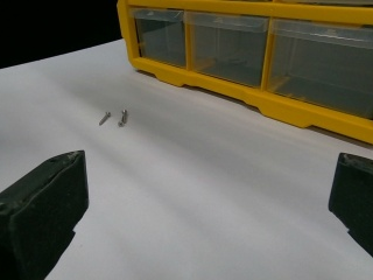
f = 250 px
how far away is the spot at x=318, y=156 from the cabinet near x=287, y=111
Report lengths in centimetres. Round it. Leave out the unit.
7
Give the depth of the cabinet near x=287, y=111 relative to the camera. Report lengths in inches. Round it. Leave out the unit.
11
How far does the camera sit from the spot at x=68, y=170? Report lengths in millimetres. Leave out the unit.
75
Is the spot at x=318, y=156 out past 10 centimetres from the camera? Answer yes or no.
yes
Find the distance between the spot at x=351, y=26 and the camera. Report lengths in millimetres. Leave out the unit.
212
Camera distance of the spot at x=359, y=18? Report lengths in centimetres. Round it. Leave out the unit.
21
